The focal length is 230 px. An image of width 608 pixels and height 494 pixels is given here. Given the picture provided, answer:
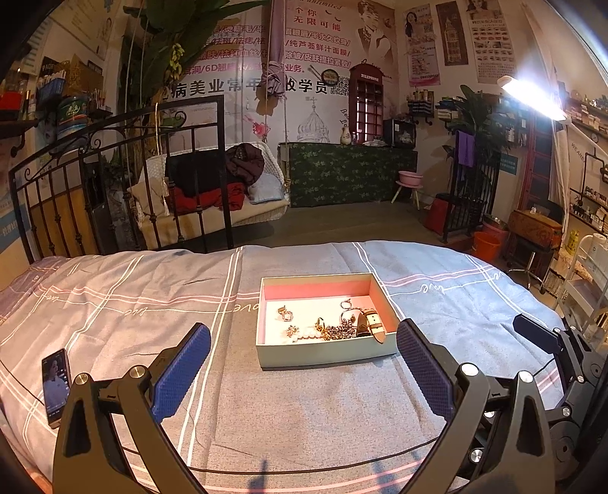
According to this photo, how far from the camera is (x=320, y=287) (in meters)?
0.41

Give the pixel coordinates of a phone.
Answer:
(56, 386)

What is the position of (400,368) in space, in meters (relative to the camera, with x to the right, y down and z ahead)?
(0.135, 0.156, 0.279)

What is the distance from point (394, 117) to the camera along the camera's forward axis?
2.92 m

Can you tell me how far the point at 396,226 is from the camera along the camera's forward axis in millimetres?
2186

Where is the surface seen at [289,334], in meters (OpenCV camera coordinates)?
(-0.022, 0.120, 0.343)

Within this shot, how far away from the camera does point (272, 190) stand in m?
1.62

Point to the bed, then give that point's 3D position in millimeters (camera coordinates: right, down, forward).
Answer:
[304, 418], at (1, 184, 218)

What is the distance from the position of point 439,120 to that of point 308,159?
1.92 metres

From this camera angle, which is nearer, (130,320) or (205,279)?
(130,320)

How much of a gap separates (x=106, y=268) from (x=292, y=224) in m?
1.80

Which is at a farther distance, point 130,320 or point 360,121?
point 360,121

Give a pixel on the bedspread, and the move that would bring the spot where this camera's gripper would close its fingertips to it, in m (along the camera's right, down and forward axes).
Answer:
(304, 399), offset (0.001, 0.137, 0.112)

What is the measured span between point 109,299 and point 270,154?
1781 millimetres

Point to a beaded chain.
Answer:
[338,329]

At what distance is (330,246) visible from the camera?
2.020 ft

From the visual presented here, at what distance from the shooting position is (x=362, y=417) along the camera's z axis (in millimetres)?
216

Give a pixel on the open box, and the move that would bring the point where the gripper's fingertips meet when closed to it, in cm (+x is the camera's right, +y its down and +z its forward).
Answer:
[327,352], offset (3.1, 8.8, 15.1)

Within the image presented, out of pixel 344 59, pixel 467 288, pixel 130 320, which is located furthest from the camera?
pixel 344 59

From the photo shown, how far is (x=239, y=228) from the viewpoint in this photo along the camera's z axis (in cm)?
208.5

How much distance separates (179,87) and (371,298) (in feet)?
9.37

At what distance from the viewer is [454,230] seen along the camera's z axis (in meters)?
1.86
